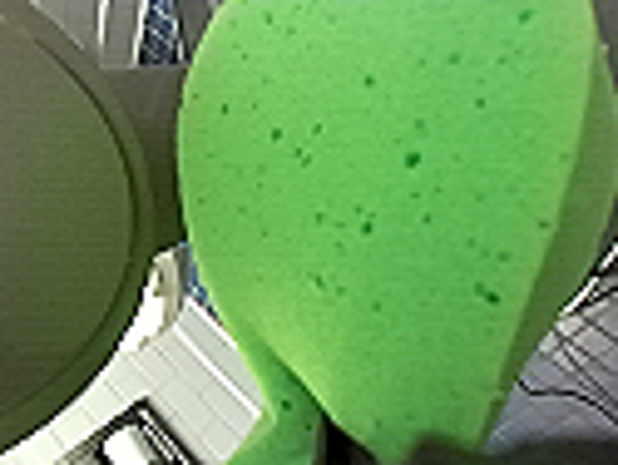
Tell me the distance from the viewpoint to the spot at (126, 314). Answer: From where the picture was taken, the spot at (126, 314) is about 13.1 centimeters away.
Tell me the distance from the viewpoint to the spot at (170, 422). Answer: From where the picture was taken, the spot at (170, 422) is about 105.9 centimeters away.
Tell me the distance from the viewpoint to the spot at (22, 160). Answer: From where the picture was taken, the spot at (22, 160) is about 11.0 centimeters away.
Tell me the distance from the viewpoint to the spot at (61, 378). Answer: From where the picture was taken, the spot at (61, 378) is about 11.9 centimeters away.
